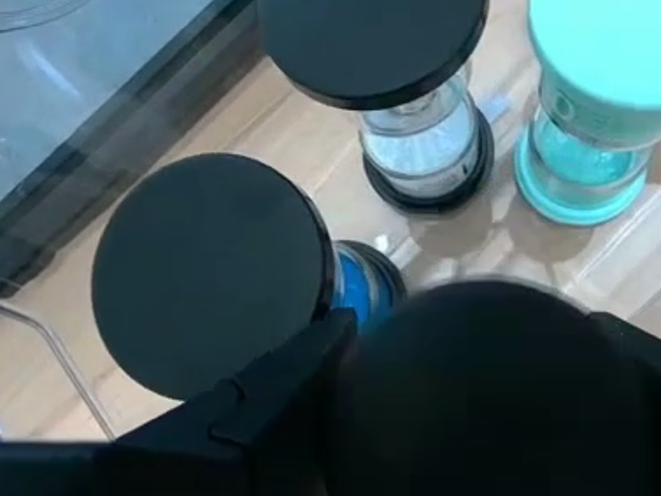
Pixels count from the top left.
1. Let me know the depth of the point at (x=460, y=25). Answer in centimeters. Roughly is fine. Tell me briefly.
10 cm or so.
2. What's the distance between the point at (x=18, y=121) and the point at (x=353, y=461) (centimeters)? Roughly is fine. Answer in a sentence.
I'd say 22 cm.
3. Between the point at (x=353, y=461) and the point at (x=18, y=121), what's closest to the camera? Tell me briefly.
Should be the point at (x=353, y=461).
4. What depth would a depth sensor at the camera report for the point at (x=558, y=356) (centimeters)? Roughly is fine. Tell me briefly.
Estimated at 7 cm.
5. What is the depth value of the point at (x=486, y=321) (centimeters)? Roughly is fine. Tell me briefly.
Looks like 8 cm.
